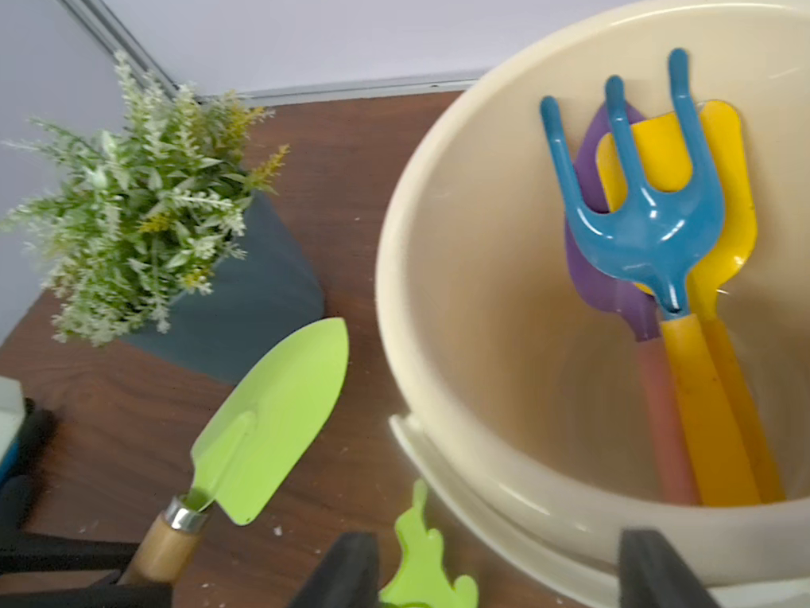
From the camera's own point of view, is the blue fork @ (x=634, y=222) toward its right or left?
right
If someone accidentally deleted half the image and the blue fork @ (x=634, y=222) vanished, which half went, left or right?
right
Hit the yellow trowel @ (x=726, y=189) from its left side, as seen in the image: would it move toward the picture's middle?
no
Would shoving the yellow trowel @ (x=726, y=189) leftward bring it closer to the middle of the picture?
yes
